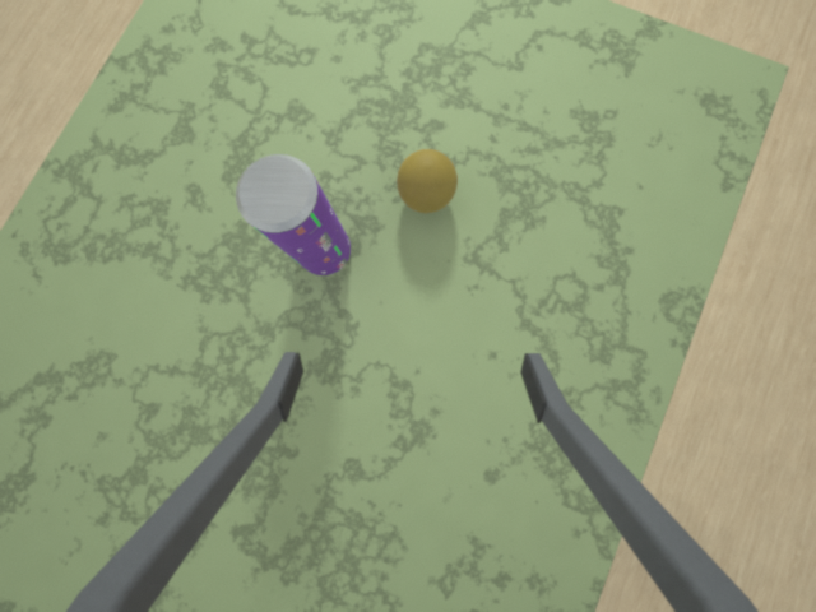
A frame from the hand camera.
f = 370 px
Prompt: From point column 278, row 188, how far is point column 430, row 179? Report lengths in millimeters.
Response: 135

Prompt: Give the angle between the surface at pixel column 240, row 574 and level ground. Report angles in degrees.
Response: 0

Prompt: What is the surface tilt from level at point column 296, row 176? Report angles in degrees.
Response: 0

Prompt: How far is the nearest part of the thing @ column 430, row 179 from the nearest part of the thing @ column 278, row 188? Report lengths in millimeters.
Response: 61

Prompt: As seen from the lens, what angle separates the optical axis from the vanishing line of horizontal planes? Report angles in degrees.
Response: 82

